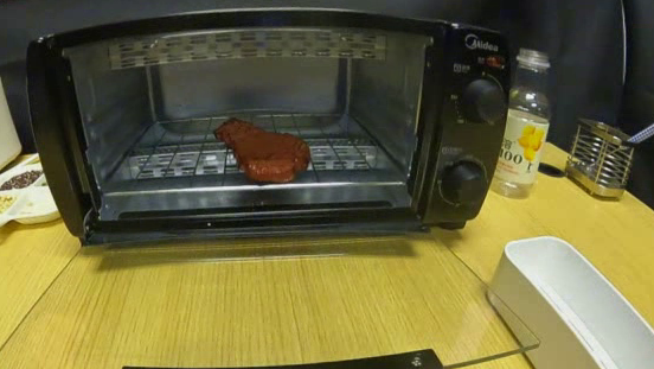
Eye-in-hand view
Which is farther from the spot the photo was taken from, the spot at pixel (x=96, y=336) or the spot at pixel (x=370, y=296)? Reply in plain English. The spot at pixel (x=370, y=296) lies farther out.
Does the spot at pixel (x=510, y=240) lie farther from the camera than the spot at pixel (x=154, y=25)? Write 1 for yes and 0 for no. 1
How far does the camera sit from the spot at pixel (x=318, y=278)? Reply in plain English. Depth: 260mm.
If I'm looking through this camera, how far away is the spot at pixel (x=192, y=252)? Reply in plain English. 280mm, roughly.
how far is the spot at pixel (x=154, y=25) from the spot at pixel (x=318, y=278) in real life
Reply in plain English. Approximately 219mm.
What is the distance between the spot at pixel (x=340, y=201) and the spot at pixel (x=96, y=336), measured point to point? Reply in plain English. approx 206mm
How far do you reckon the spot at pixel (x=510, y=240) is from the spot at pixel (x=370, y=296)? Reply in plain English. I get 165mm.
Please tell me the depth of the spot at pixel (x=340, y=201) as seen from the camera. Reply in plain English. 290mm.
